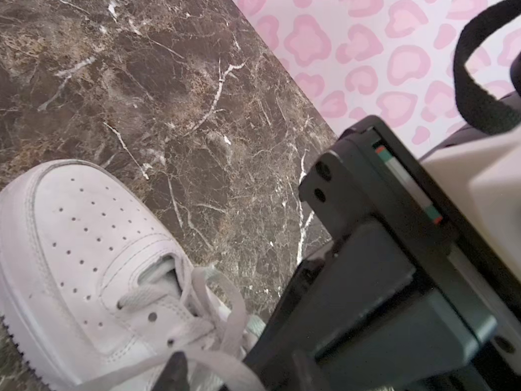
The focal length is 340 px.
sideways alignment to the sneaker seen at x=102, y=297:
Left: 6 cm.
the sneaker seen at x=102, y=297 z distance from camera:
15 cm.
